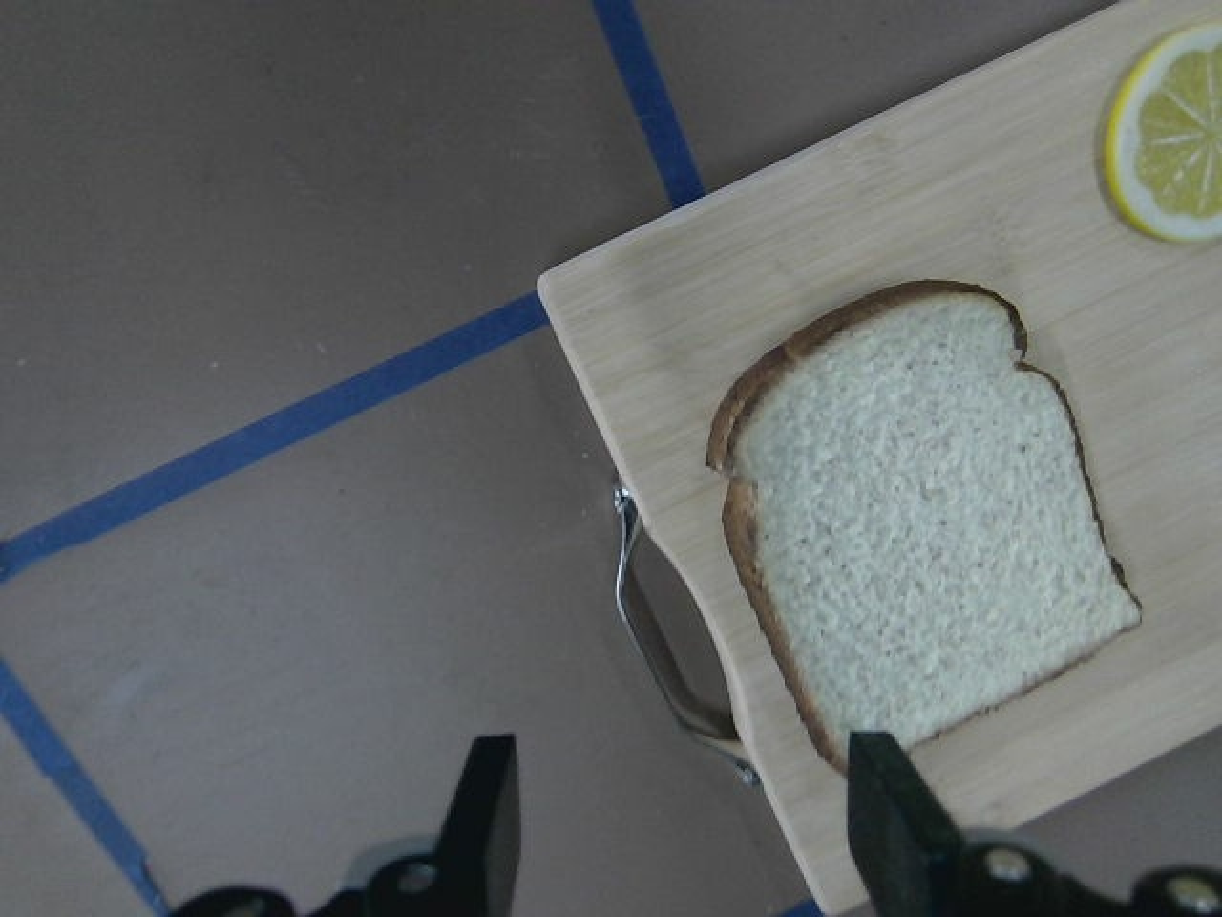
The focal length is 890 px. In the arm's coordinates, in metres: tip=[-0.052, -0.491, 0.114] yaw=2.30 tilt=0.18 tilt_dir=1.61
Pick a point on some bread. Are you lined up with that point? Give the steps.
Bread: at (913, 533)
Where the gripper would land: (600, 563)
Error right in the image ≈ 0.091 m
Error up in the image ≈ 0.010 m
Image right, in the arm's axes = (cos(yaw), sin(yaw)) = (cos(2.30), sin(2.30)) = (-0.666, 0.746)
Image up, in the arm's axes = (-sin(yaw), cos(yaw)) = (-0.746, -0.666)
Move = error right × image right + error up × image up = 0.091 × (-0.666, 0.746) + 0.010 × (-0.746, -0.666) = (-0.068, 0.061) m
New position = tip + move = (-0.052, -0.491) + (-0.068, 0.061) = (-0.120, -0.430) m
Distance to move = √((-0.068)² + 0.061²) = 0.091 m
Lined up (within 0.02 m)? 0.091 ≥ 0.02, so no
